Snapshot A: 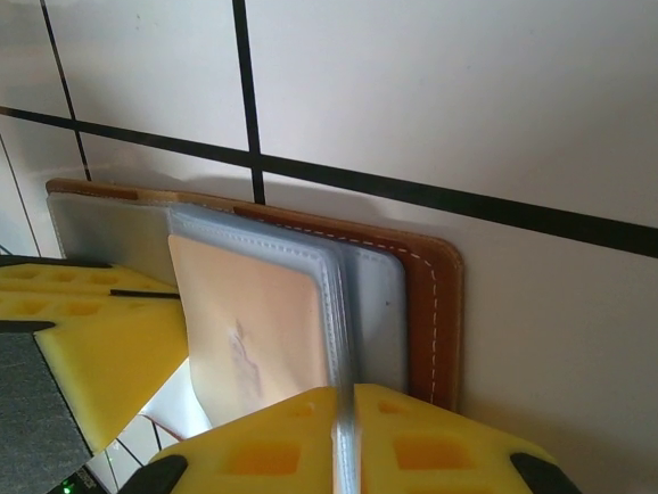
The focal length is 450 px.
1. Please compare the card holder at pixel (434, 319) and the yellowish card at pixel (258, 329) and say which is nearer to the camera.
the card holder
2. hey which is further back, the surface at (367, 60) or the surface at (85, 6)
the surface at (85, 6)
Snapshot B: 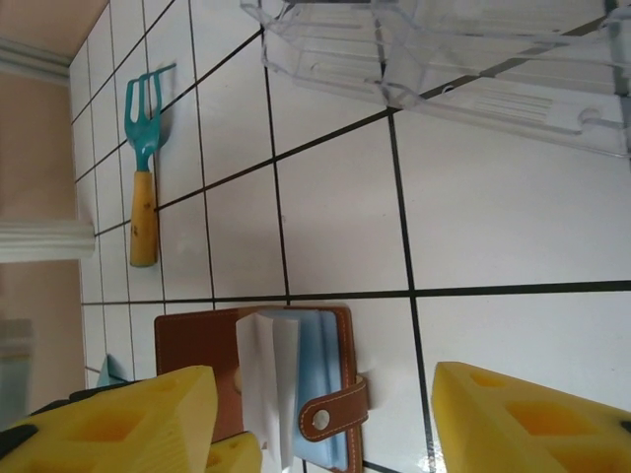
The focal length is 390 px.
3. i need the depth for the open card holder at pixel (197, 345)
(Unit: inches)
10.9 inches
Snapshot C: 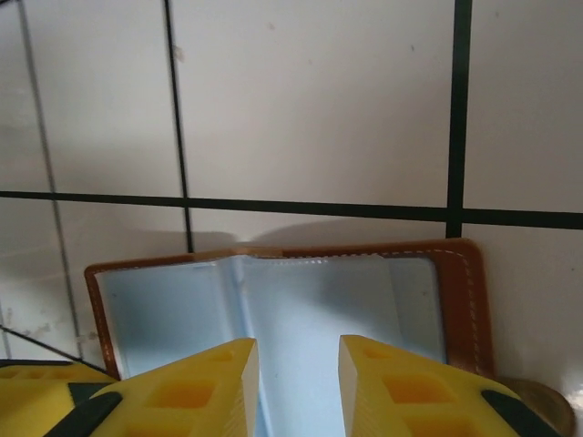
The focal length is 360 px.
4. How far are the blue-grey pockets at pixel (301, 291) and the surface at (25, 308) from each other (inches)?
8.6 inches
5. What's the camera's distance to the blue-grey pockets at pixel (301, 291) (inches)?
4.6 inches
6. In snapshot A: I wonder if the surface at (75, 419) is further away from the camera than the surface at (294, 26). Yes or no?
yes
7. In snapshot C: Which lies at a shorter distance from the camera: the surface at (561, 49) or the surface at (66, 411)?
the surface at (561, 49)
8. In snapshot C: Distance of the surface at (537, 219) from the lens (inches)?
3.4 inches
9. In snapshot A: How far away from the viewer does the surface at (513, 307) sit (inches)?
2.9 inches
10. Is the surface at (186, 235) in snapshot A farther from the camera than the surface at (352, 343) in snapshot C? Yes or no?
yes
